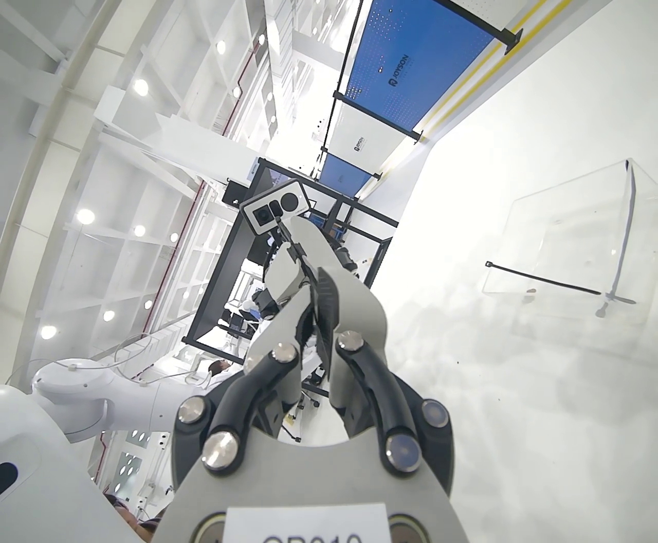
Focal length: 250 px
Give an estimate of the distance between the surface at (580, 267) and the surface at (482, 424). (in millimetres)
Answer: 155 mm
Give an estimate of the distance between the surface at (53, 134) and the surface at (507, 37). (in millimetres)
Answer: 3601 mm
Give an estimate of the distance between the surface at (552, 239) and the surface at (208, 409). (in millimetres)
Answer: 295 mm
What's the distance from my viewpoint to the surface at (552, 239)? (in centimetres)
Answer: 22.2 cm
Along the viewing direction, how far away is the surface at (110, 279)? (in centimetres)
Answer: 335.8 cm
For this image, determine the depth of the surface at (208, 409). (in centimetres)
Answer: 6.9 cm
